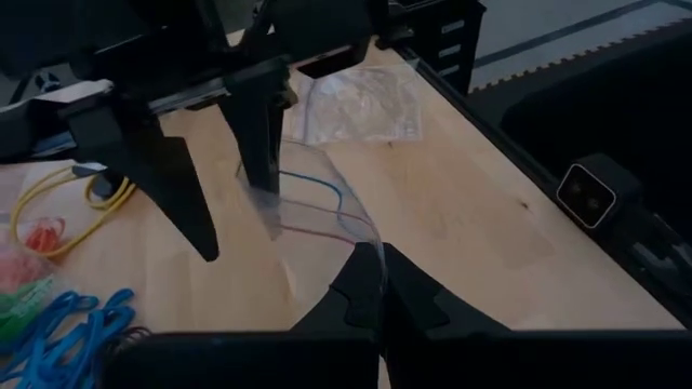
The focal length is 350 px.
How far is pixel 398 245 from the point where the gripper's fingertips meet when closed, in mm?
206

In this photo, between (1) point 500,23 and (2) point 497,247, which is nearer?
(2) point 497,247

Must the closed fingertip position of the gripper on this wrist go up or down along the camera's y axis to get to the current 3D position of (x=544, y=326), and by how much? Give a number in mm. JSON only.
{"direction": "down", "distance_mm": 74}

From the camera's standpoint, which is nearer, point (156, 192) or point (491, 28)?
point (156, 192)

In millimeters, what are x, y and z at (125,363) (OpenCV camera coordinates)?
(-23, 17, 35)

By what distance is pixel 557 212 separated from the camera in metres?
0.308

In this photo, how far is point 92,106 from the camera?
0.501ft

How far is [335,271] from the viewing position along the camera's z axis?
11.97 inches

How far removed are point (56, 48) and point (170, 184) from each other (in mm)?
71

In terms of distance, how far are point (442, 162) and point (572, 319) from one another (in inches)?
7.17

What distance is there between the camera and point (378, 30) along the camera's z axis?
0.559m

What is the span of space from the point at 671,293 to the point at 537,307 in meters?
0.094

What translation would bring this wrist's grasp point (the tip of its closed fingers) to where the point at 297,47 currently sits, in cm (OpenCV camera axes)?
(-3.2, -8.3, 3.9)

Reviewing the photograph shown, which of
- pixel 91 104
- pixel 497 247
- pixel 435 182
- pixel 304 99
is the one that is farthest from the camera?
pixel 304 99

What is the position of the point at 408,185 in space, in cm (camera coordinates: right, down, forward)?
(6.0, -1.2, 35.4)

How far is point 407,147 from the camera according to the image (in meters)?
0.390

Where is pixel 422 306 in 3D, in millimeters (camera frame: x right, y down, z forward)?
(14, 21, 67)

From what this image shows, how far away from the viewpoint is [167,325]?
0.296 m

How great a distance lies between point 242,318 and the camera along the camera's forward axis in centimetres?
29.0

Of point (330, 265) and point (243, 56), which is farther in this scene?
point (330, 265)

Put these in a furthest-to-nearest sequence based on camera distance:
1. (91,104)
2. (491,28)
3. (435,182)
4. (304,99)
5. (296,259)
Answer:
(491,28) > (304,99) > (435,182) > (296,259) > (91,104)

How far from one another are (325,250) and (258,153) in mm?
169

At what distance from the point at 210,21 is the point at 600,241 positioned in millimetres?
319

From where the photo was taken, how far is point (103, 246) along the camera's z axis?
0.366 metres

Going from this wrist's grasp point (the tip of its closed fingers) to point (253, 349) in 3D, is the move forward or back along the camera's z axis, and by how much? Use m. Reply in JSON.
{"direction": "back", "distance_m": 0.075}

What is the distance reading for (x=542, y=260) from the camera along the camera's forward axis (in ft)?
0.924
